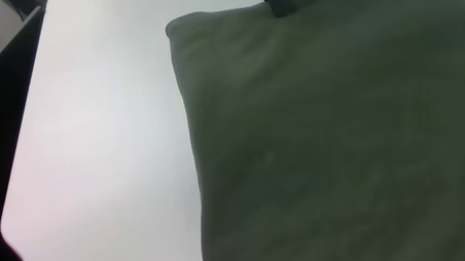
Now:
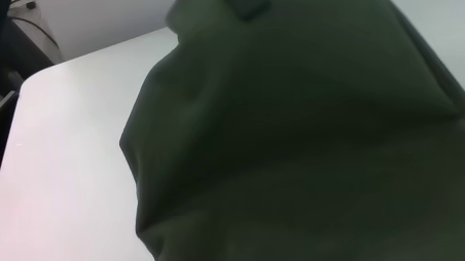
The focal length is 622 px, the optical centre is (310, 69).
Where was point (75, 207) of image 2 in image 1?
[106, 117]
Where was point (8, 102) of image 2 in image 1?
[35, 17]
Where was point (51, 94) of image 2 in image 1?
[78, 9]
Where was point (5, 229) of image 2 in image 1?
[37, 139]
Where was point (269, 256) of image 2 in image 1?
[301, 164]
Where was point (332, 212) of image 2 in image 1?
[366, 122]
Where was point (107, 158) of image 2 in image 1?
[136, 71]
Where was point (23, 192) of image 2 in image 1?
[53, 103]
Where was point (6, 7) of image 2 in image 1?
out of view
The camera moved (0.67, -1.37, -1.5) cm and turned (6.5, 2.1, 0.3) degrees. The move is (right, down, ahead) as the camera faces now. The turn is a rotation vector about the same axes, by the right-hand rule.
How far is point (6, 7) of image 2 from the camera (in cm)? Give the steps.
Same point in image 1: out of view, so can't triangulate
Depth ≈ 140.4 cm
